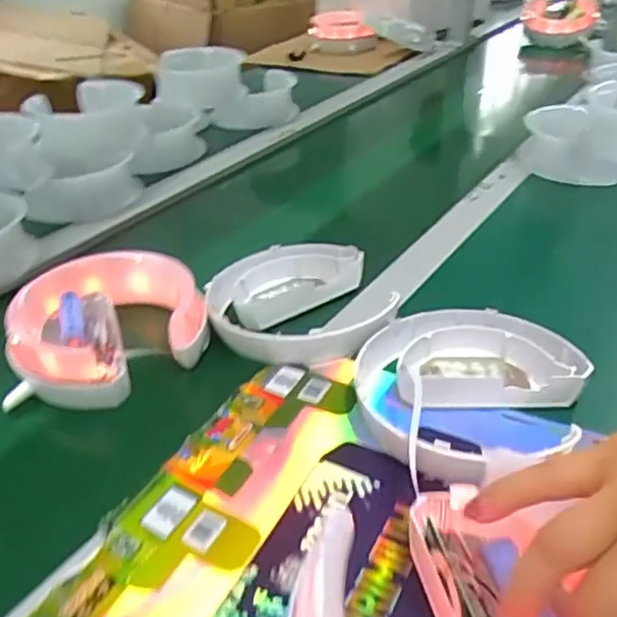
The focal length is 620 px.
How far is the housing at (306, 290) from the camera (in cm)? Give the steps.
Edges: (206, 312), (401, 297)
Actual size ~ 17.2 cm
Apparent size = sqrt((401 - 206)**2 + (312 - 297)**2) = 196 px
Depth = focal length * actual size / apparent size = 620 * 17.2 / 196 = 54.4 cm
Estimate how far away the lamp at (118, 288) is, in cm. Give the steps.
Edges: (5, 331), (209, 331)
Actual size ~ 16.8 cm
Apparent size = 209 - 5 = 204 px
Depth = focal length * actual size / apparent size = 620 * 16.8 / 204 = 51.1 cm
